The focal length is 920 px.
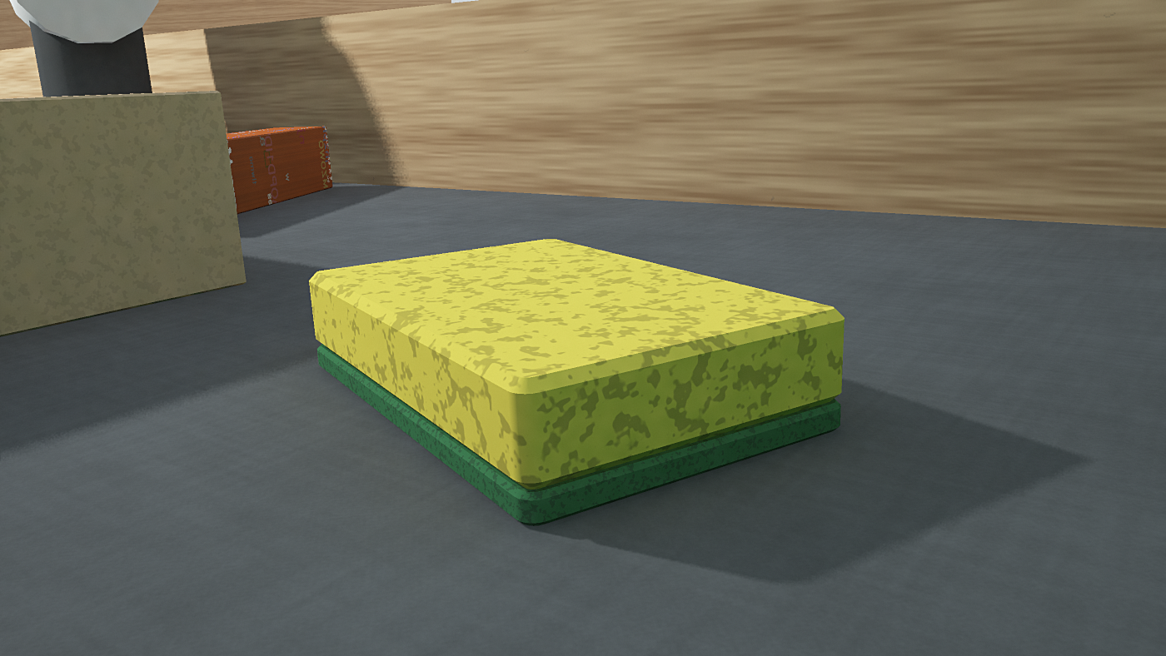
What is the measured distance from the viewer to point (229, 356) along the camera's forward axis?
0.829ft

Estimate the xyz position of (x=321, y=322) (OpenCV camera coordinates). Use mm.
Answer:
(-65, -1, 230)

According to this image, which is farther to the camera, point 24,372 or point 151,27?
point 151,27

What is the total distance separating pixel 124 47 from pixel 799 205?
524 mm

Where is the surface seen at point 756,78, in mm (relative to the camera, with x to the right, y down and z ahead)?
(95, -137, 508)

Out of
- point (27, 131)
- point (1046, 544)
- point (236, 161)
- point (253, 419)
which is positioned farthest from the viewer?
point (236, 161)

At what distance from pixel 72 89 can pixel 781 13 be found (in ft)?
1.716

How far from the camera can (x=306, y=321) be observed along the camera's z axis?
287 millimetres

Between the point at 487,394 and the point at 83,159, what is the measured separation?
8.33 inches

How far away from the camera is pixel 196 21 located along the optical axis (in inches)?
128.15

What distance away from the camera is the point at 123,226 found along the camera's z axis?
0.307 m

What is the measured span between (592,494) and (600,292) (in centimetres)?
5.8

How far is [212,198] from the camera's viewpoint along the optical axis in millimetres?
330

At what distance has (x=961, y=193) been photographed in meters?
0.459

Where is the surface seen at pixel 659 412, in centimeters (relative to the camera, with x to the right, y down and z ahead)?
(1.3, 1.4, 15.8)

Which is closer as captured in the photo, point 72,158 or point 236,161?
point 72,158

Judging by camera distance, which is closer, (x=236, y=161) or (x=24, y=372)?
(x=24, y=372)

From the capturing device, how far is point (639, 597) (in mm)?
129

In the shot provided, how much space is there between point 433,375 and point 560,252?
0.084 meters

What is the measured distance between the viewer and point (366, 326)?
200 millimetres

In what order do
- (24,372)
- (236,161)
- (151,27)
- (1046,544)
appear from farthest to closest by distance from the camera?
1. (151,27)
2. (236,161)
3. (24,372)
4. (1046,544)

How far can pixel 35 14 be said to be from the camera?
2.125 ft

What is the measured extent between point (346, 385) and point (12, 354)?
114 millimetres
